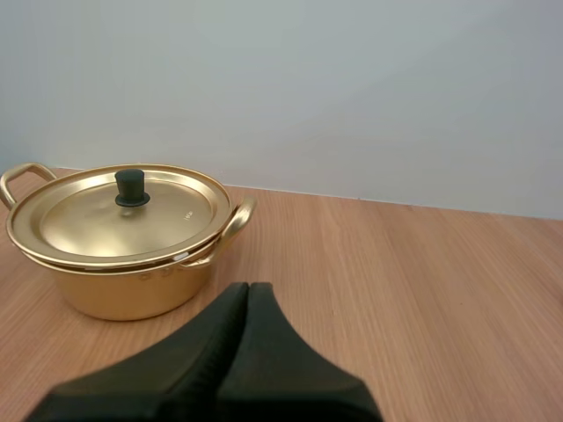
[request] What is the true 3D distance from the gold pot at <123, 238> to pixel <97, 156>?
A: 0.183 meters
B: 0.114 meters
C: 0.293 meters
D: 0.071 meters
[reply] C
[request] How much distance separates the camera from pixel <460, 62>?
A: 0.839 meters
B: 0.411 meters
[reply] B
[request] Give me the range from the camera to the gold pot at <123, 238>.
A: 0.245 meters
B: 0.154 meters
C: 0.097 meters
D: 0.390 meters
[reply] A
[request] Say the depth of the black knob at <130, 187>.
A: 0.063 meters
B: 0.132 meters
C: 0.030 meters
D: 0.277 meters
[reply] D
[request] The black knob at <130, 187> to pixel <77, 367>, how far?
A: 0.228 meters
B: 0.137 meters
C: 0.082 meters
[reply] B
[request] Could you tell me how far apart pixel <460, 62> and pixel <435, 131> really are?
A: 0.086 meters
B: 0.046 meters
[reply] A
